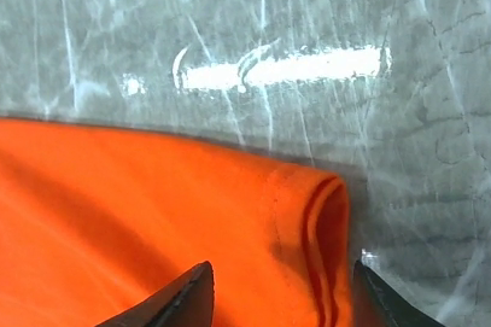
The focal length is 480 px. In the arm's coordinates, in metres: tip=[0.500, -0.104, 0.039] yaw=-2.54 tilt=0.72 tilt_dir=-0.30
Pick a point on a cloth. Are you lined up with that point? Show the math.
Cloth: pixel (42, 227)
Spot straight below the gripper: (296, 262)
Error right in the picture ≈ -0.139 m
Error up in the picture ≈ -0.012 m (as if seen from straight overhead; perspective puts the point's pixel above the landing spot)
Picture right, in the arm's axes = (cos(yaw), sin(yaw)) = (cos(-2.54), sin(-2.54)) = (-0.824, -0.566)
Picture up, in the arm's axes = (-sin(yaw), cos(yaw)) = (0.566, -0.824)
Move = error right × picture right + error up × picture up = -0.139 × (-0.824, -0.566) + (-0.012) × (0.566, -0.824) = (0.108, 0.089) m
Goal = tip + move = (0.500, -0.104) + (0.108, 0.089) = (0.608, -0.015) m
Distance to move = √(0.108² + 0.089²) = 0.140 m
Lined up (within 0.02 m)? 0.140 ≥ 0.02, so no
